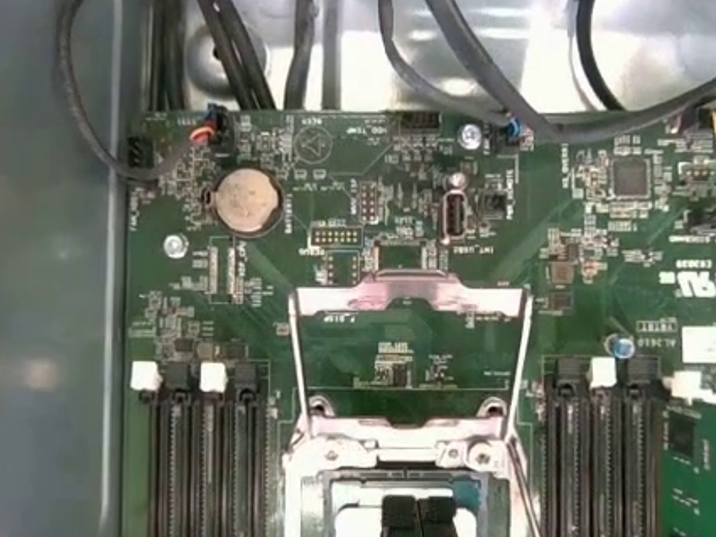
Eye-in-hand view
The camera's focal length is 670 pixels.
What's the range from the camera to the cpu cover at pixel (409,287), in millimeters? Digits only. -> 209
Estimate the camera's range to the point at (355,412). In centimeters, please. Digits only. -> 21.3
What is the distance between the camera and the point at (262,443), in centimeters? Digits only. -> 21.2
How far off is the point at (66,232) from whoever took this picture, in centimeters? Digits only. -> 18.6
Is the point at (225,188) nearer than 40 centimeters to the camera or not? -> yes
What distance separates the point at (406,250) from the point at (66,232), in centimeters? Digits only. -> 10.0
